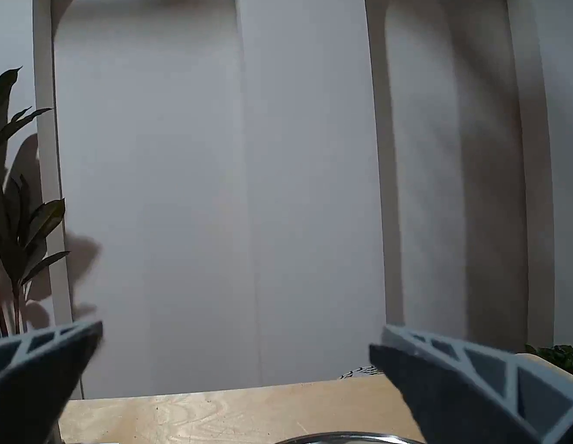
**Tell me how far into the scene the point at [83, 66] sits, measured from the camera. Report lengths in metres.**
1.63 metres from the camera.

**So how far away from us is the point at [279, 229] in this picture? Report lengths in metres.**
The camera is 1.62 metres from the point at [279, 229].

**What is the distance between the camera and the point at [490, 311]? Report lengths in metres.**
1.99 metres.

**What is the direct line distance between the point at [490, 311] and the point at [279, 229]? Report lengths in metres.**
They're about 1.12 metres apart.

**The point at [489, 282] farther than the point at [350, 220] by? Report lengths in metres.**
The point at [489, 282] is farther by 0.32 metres.

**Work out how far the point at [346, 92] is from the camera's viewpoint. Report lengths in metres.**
Maybe 1.63 metres.

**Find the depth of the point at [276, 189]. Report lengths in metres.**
Estimated at 1.61 metres.

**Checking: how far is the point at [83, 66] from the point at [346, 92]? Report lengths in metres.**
Around 1.09 metres.

